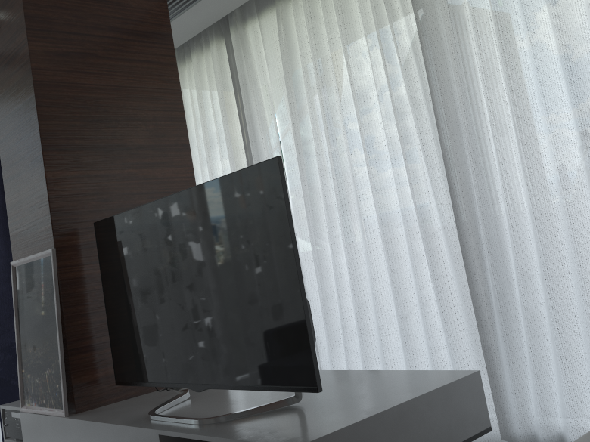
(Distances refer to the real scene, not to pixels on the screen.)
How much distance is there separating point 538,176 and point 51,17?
2.27m

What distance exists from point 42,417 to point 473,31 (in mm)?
2547

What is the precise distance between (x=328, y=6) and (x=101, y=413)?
93.3 inches

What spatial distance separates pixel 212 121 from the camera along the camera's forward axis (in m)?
4.47

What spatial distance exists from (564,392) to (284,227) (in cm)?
153

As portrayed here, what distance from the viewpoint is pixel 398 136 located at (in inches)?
133

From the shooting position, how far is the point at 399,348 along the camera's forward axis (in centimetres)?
350

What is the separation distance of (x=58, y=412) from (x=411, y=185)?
189cm

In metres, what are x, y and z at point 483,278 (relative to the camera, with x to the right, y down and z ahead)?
(0.85, 0.26, 3.07)

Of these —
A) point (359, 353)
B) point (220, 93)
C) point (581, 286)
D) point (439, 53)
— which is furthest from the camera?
point (220, 93)

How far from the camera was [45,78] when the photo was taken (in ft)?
9.65

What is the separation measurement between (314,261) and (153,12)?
1.61 m

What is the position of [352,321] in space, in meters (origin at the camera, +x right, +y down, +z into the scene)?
(0.31, 0.55, 3.72)

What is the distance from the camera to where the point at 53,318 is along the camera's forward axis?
286 centimetres

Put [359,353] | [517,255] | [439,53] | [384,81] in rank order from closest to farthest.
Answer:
[517,255] → [439,53] → [384,81] → [359,353]

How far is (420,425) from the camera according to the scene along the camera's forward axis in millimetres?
2080

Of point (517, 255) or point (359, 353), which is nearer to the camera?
point (517, 255)

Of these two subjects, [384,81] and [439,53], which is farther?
[384,81]

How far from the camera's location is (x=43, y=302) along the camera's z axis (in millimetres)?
2931

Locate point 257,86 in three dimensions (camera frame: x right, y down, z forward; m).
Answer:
(-0.23, -0.83, 4.09)

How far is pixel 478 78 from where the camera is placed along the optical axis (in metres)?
3.01

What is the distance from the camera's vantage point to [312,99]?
376 centimetres

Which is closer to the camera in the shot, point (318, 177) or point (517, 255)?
point (517, 255)
